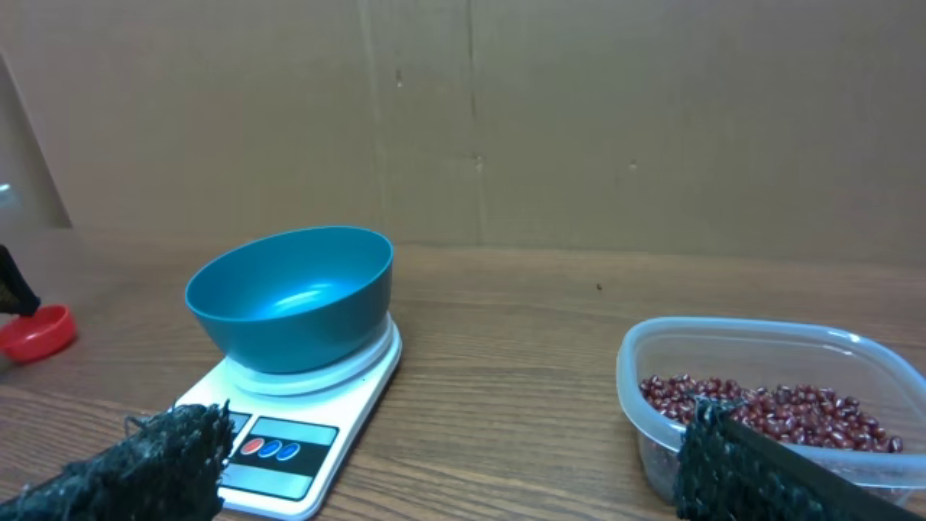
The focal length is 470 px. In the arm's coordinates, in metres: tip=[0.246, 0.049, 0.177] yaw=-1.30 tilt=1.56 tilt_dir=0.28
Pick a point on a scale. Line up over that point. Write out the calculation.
Scale: at (311, 421)
Where the gripper would land: below the image
Error right in the image ≈ -0.120 m
Error up in the image ≈ 0.182 m
Image right, in the arm's axes = (cos(yaw), sin(yaw)) = (cos(-1.30), sin(-1.30)) = (0.267, -0.964)
Image up, in the arm's axes = (-sin(yaw), cos(yaw)) = (0.964, 0.267)
Move = error right * image right + error up * image up = -0.120 * (0.267, -0.964) + 0.182 * (0.964, 0.267) = (0.143, 0.164) m
New position = tip + move = (0.246, 0.049) + (0.143, 0.164) = (0.389, 0.213) m
Length of the move = sqrt(0.143^2 + 0.164^2) = 0.218 m
Lined up before moving (within 0.02 m)? 0.218 >= 0.02, so no
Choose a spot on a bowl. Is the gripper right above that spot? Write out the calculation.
Bowl: at (291, 295)
Where the gripper would land: below the image
Error right in the image ≈ -0.177 m
Error up in the image ≈ 0.325 m
Image right, in the arm's axes = (cos(yaw), sin(yaw)) = (cos(-1.30), sin(-1.30)) = (0.267, -0.964)
Image up, in the arm's axes = (-sin(yaw), cos(yaw)) = (0.964, 0.267)
Move = error right * image right + error up * image up = -0.177 * (0.267, -0.964) + 0.325 * (0.964, 0.267) = (0.266, 0.257) m
New position = tip + move = (0.246, 0.049) + (0.266, 0.257) = (0.512, 0.306) m
Length of the move = sqrt(0.266^2 + 0.257^2) = 0.370 m
Lined up (within 0.02 m)? 0.370 >= 0.02, so no
